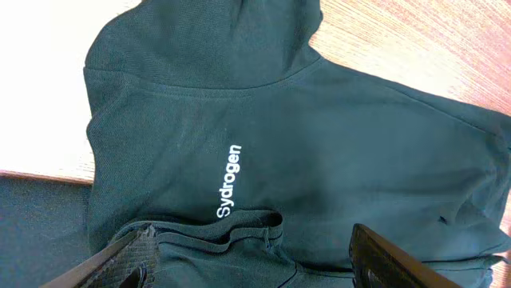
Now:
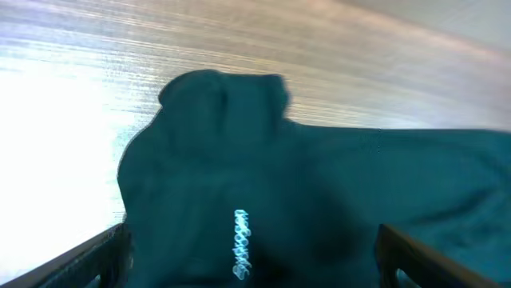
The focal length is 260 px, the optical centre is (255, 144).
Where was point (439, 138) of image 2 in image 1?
[454, 111]
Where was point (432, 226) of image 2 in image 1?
[420, 198]
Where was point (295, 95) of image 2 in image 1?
[324, 21]
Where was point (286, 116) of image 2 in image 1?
[311, 45]
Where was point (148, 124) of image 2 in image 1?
[134, 9]
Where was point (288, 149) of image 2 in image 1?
[304, 85]
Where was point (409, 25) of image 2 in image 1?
out of view
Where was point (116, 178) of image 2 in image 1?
[84, 74]
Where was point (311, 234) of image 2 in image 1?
[306, 185]
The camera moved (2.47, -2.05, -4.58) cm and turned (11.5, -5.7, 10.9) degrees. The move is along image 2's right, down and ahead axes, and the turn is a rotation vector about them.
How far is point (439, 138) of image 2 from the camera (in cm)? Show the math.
In image 1: (454, 111)
Lens distortion: small
With the camera's turn undone = (454, 111) rotated by (-11.5, 5.7, -10.9) degrees = (488, 121)
Shift in x = 488 - 439 = 49 px
Pixels from centre = 488 - 255 = 233 px
Depth = (focal length · move right - pixels from centre · move ahead) / shift = (260 · 2.47 - 233 · (-4.58)) / 49 = (642.2 - (-1067.14)) / 49 = 1709.34 / 49 = 34.9 cm
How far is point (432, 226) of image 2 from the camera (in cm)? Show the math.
In image 1: (420, 198)
Lens distortion: small
With the camera's turn undone = (420, 198) rotated by (-11.5, 5.7, -10.9) degrees = (483, 222)
Shift in x = 483 - 432 = 51 px
Pixels from centre = 483 - 255 = 228 px
Depth = (focal length · move right - pixels from centre · move ahead) / shift = (260 · 2.47 - 228 · (-4.58)) / 51 = (642.2 - (-1044.24)) / 51 = 1686.44 / 51 = 33.1 cm
